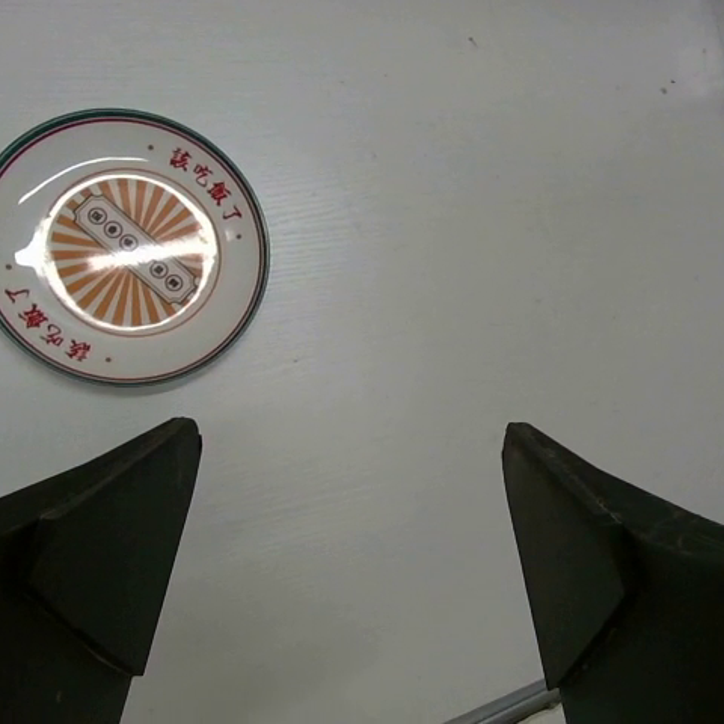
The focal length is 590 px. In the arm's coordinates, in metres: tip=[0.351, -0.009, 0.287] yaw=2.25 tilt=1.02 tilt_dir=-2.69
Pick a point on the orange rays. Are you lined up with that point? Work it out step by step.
Orange rays: at (74, 240)
Where the gripper would land if lowered vertically: (224, 427)
Error right in the image ≈ -0.099 m
Error up in the image ≈ 0.118 m
Image right, in the arm's axes = (cos(yaw), sin(yaw)) = (cos(2.25), sin(2.25)) = (-0.628, 0.778)
Image up, in the arm's axes = (-sin(yaw), cos(yaw)) = (-0.778, -0.628)
Move = error right * image right + error up * image up = -0.099 * (-0.628, 0.778) + 0.118 * (-0.778, -0.628) = (-0.030, -0.151) m
Goal = tip + move = (0.351, -0.009) + (-0.030, -0.151) = (0.321, -0.160) m
Length of the move = sqrt((-0.030)^2 + (-0.151)^2) = 0.154 m
Lined up (within 0.02 m)? 0.154 >= 0.02, so no
